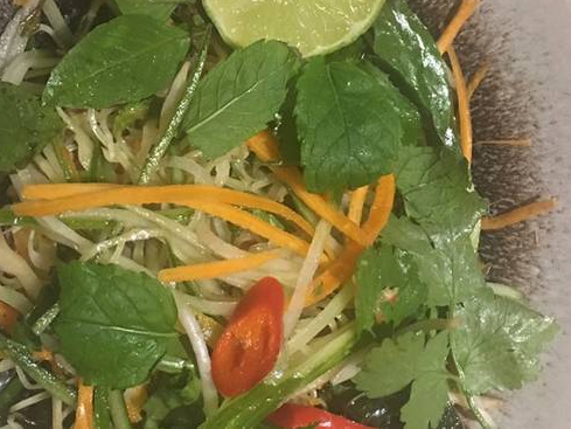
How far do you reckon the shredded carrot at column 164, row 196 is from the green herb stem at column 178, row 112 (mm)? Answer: Estimated: 23 mm.
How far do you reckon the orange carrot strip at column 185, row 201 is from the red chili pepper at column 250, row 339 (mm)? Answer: Estimated: 39 mm.
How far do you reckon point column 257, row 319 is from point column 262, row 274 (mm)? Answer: Estimated: 15 mm.
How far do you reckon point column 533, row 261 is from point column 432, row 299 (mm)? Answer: Estimated: 36 mm.
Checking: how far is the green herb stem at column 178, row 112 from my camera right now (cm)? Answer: The depth is 33.0 cm.
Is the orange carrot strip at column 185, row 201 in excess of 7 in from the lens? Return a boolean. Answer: True
